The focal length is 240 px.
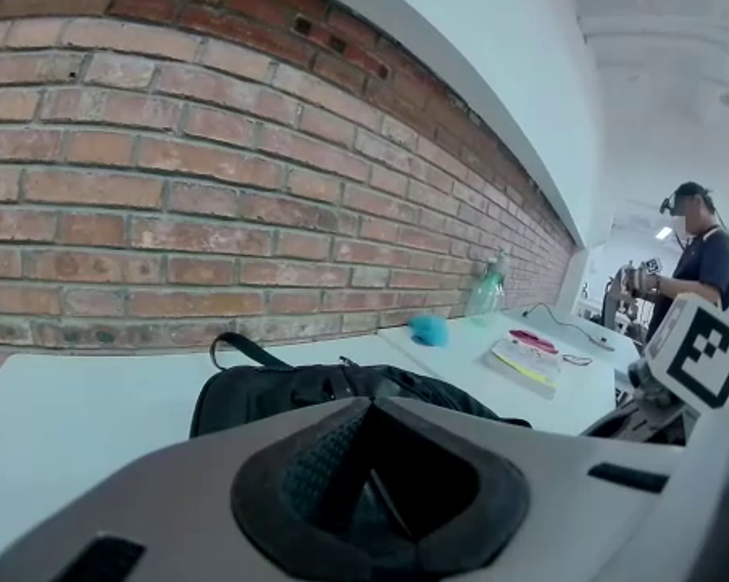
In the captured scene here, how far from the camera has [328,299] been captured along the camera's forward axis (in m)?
0.536

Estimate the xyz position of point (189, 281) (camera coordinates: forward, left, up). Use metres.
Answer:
(0.356, 0.293, 0.014)

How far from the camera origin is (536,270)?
4.751ft

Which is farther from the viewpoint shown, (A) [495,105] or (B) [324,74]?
(A) [495,105]

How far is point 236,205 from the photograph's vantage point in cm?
36.3

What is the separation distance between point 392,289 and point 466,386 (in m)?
0.305

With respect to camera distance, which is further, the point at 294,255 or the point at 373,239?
the point at 373,239

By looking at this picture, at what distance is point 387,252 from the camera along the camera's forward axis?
59.7cm

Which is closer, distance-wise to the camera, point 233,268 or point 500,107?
point 233,268

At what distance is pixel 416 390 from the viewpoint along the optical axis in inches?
12.62

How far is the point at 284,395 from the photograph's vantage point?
0.227 metres

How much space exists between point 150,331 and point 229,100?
40.4cm

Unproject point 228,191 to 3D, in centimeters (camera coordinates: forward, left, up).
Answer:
(34.8, 22.2, 16.2)

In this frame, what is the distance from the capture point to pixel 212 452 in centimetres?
6.5

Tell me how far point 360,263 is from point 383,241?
81 mm

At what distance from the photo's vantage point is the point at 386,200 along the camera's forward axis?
54.1 cm

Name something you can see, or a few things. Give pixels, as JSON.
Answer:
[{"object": "person", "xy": [692, 255]}]

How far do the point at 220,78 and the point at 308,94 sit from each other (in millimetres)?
156
